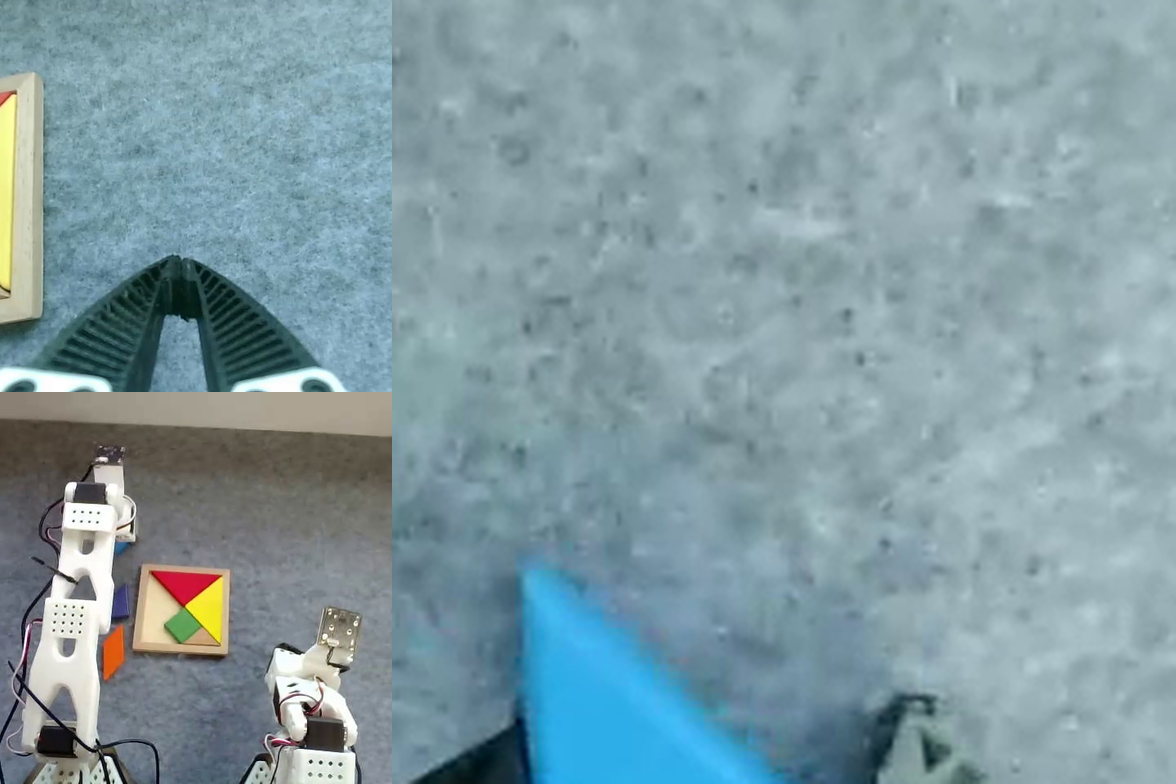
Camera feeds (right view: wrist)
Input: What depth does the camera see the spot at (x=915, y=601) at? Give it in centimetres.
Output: Somewhere near 13.2 centimetres.
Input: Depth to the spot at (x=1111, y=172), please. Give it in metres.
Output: 0.128 metres, roughly.
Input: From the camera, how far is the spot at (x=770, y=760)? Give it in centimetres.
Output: Its depth is about 13.3 centimetres.
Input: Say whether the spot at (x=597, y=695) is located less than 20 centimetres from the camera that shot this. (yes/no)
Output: yes
